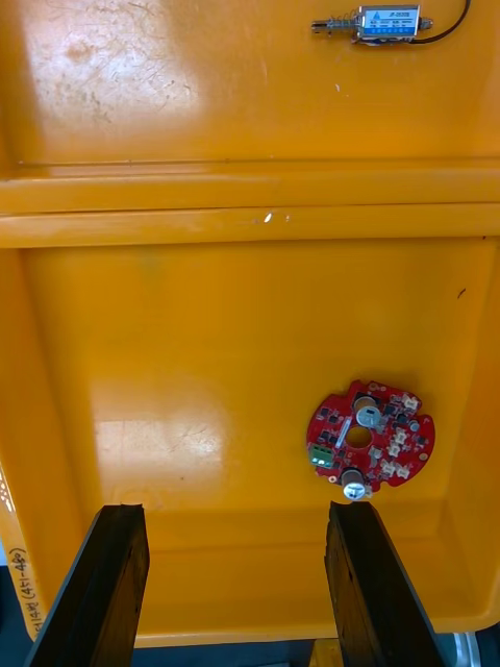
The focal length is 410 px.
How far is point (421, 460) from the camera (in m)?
0.300
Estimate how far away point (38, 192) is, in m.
0.180
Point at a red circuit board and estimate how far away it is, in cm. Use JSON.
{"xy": [401, 443], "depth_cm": 29.4}
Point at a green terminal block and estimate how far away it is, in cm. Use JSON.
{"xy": [317, 454], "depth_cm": 30.1}
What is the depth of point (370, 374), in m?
0.290
